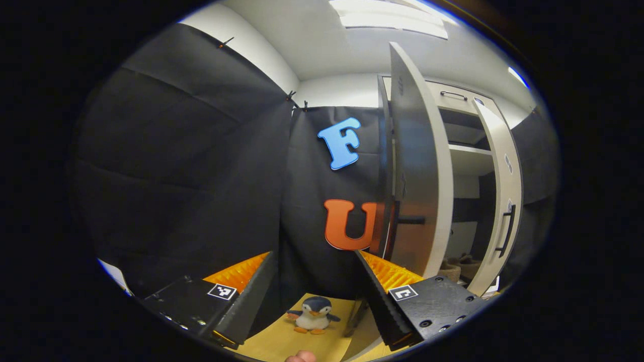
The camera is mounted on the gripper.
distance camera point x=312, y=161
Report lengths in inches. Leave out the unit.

35.3

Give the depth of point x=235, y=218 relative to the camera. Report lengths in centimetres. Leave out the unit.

53.8

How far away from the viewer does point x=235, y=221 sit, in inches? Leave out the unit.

21.2

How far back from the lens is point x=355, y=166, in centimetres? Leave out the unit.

89.0

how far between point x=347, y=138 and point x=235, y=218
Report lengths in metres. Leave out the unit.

0.769

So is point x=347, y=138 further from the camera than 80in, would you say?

no

